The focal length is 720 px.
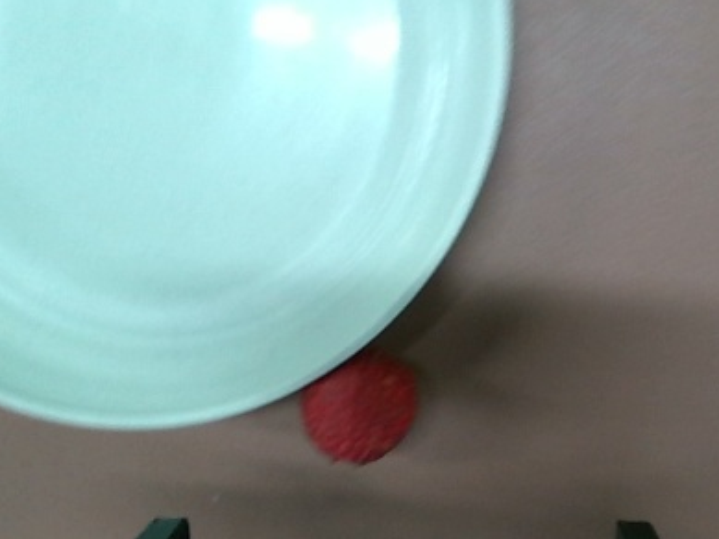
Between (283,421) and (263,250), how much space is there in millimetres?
51

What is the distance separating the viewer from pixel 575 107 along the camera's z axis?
0.19 m

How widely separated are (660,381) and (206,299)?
0.13 m

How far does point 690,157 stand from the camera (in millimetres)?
183

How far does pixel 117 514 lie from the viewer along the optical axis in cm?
22.5

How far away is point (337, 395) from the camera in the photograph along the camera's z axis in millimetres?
186

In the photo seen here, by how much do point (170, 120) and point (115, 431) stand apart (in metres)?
0.09

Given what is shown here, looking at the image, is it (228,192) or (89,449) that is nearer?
(228,192)

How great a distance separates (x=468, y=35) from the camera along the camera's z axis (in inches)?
6.82

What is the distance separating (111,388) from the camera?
0.20m

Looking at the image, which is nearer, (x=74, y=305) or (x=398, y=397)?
(x=398, y=397)

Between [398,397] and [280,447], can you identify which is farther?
[280,447]

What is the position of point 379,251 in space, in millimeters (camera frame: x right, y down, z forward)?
(6, -5, 188)

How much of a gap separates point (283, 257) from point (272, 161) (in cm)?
2.6

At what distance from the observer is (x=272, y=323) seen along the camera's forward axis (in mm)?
197

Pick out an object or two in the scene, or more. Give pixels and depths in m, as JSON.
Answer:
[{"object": "plate", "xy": [146, 109], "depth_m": 0.202}]

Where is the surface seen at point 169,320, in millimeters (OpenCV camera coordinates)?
(-52, 14, 205)

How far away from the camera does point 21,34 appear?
205mm
